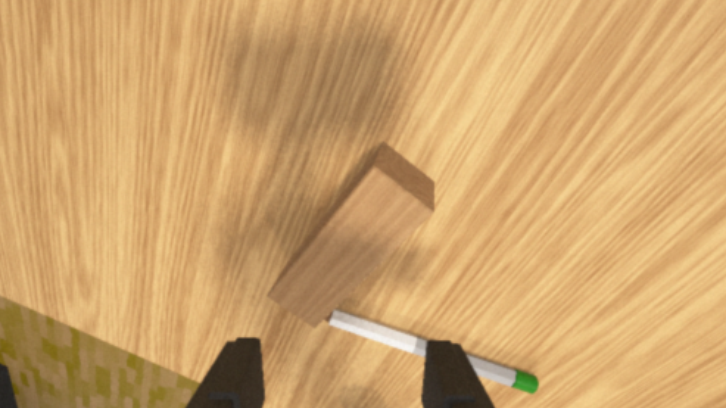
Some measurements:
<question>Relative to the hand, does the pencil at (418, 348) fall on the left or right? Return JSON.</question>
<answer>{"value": "right"}</answer>
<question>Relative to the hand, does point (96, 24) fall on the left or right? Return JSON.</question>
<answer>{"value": "left"}</answer>
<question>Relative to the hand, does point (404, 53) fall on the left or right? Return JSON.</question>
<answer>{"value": "right"}</answer>
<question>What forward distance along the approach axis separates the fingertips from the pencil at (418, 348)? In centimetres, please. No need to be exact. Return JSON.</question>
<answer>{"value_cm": 9}</answer>
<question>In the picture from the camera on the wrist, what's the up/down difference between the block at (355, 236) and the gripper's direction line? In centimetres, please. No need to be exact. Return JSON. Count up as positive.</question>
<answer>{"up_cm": 2}</answer>
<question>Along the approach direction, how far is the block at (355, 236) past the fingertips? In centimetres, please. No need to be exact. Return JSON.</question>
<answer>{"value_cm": 6}</answer>
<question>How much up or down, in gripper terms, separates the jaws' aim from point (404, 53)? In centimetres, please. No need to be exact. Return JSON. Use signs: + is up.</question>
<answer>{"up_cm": 10}</answer>
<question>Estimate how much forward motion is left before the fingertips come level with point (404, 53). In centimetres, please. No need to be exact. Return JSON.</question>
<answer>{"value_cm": 7}</answer>
